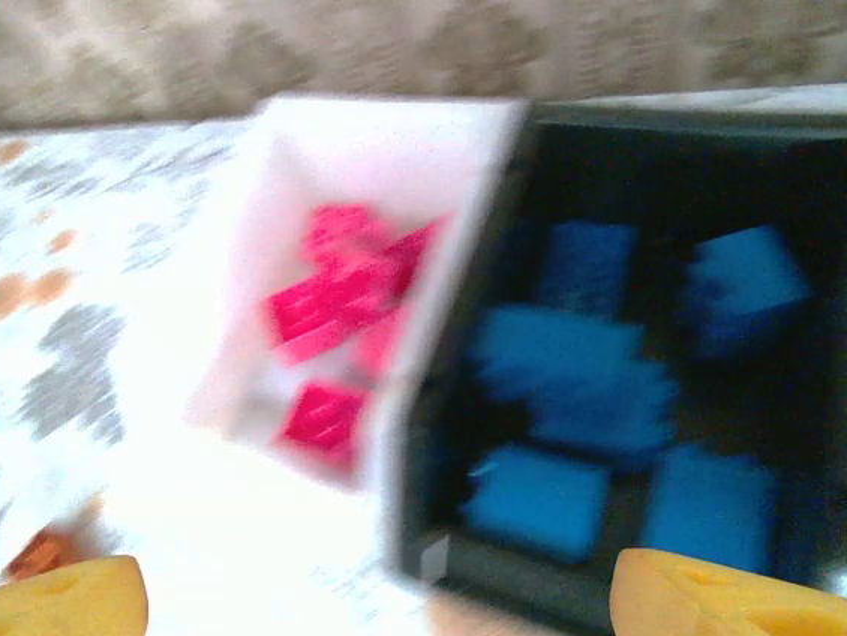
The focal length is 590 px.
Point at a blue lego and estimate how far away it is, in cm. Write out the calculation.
Position in the image: (541, 501)
Edge pixels: (472, 478), (600, 520)
Size in the image = sqrt((600 - 472)**2 + (520 - 478)**2) = 135 px
Actual size ~ 4.5 cm
Distance = focal length * actual size / size in the image = 590 * 4.5 / 135 = 19.7 cm
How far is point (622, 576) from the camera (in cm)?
9.0
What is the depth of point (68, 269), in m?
0.388
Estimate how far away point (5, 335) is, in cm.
37.8
